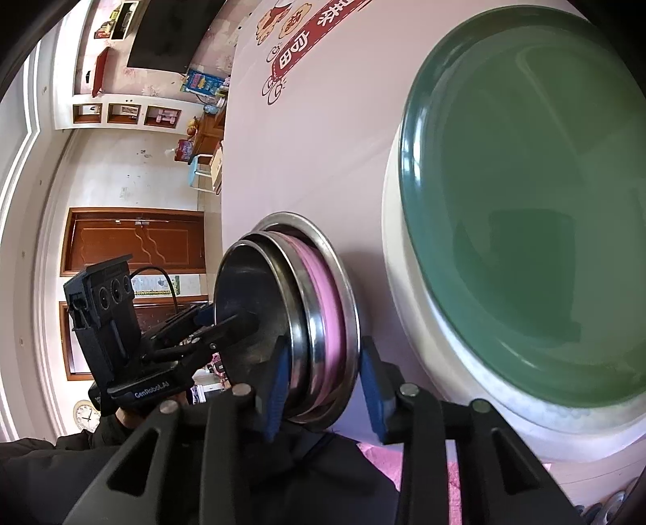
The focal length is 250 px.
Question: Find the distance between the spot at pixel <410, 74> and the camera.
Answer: 138 mm

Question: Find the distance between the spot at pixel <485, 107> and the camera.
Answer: 77 mm

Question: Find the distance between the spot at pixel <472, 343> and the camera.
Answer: 93 mm

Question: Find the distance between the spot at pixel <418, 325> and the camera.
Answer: 128 mm

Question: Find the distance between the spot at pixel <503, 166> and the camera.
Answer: 80 mm

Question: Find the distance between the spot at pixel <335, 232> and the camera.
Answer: 206 mm

